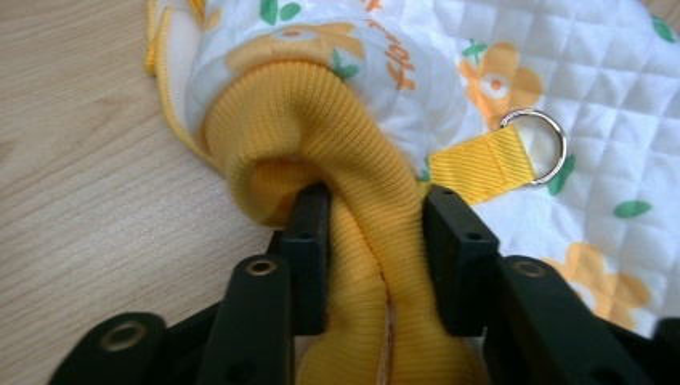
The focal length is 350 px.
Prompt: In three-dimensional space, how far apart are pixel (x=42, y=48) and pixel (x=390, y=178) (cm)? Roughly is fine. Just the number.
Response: 13

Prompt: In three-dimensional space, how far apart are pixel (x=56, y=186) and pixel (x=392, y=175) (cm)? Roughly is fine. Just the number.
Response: 10

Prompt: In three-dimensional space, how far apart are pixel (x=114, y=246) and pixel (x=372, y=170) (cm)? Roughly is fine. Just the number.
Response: 8

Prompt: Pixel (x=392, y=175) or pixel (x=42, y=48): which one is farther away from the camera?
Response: pixel (x=42, y=48)

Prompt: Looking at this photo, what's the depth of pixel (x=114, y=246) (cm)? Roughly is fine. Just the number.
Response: 10

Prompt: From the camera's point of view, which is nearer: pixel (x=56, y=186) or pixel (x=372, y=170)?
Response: pixel (x=372, y=170)

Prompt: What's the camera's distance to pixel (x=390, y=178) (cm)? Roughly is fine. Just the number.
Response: 8

